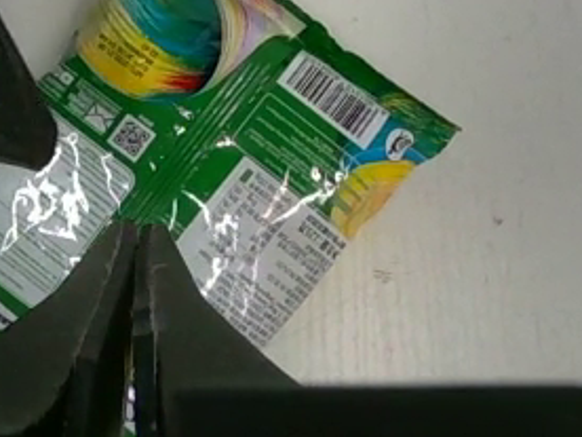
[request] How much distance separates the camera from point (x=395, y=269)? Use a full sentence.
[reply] Seen from the camera, point (x=395, y=269) lies at a depth of 30.3 centimetres.
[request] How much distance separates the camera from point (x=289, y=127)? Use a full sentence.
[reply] Seen from the camera, point (x=289, y=127) lies at a depth of 28.0 centimetres.
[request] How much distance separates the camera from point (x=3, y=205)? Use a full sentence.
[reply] Seen from the camera, point (x=3, y=205) lies at a depth of 29.2 centimetres.
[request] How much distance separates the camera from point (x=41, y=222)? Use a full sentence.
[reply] Seen from the camera, point (x=41, y=222) lies at a depth of 29.3 centimetres.
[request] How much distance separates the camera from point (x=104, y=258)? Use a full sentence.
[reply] Seen from the camera, point (x=104, y=258) lies at a depth of 12.1 centimetres.
